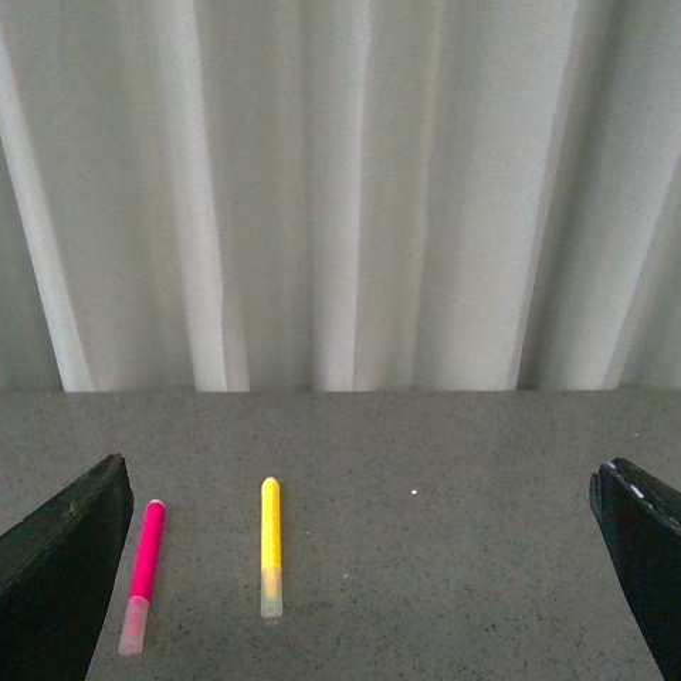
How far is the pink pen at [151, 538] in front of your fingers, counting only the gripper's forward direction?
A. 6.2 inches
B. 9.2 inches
B
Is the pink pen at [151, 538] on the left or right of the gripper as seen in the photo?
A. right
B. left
B
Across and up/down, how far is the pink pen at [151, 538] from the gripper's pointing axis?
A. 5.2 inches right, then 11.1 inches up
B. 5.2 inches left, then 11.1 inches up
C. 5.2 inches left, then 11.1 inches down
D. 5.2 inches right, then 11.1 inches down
C
